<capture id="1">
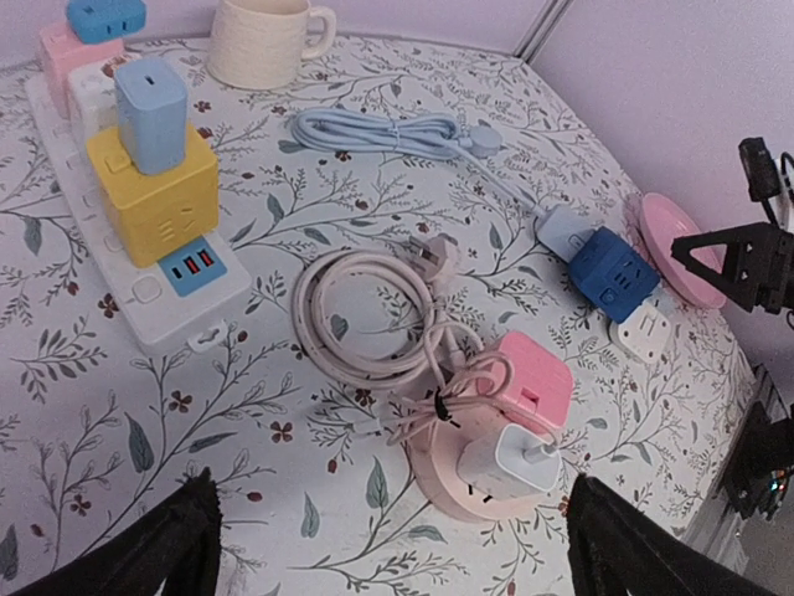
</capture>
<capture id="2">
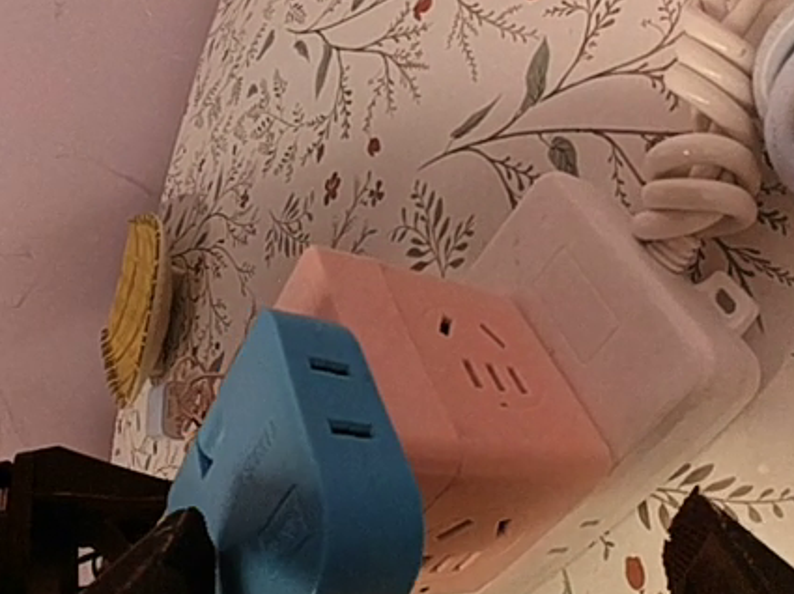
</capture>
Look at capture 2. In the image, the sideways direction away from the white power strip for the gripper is left.
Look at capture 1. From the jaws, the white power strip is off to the left as seen in the photo.
